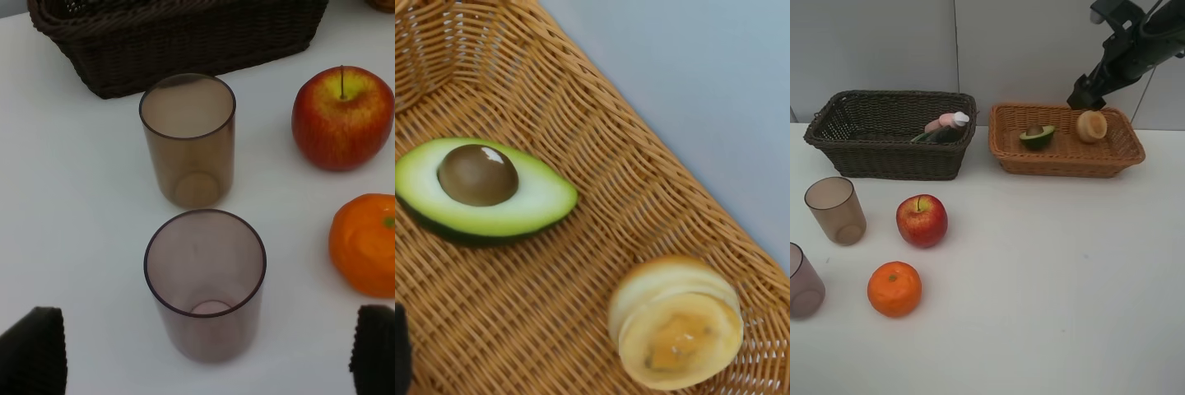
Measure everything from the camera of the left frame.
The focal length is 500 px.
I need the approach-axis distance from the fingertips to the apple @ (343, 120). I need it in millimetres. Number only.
295
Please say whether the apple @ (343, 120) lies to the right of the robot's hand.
Yes
